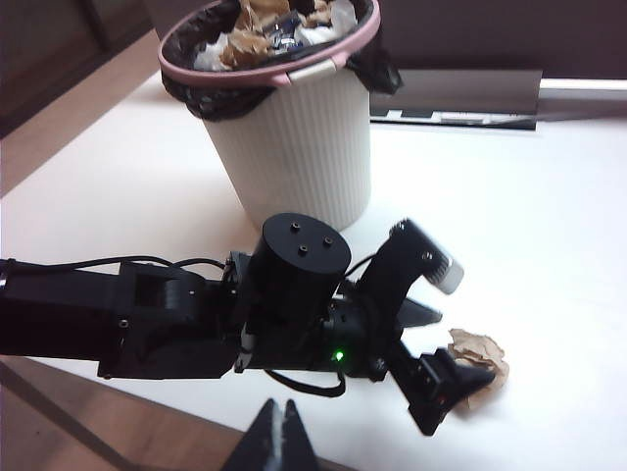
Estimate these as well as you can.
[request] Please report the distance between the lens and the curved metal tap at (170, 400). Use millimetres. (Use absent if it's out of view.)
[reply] absent
[request] If I'm looking through this camera, how far away is the wad at (481, 356)? Use millimetres. (Use absent if it's out of view.)
[reply] 423
[request] Give the pixel coordinates of the trash can. (Use absent if it's out of view.)
[reply] (303, 147)
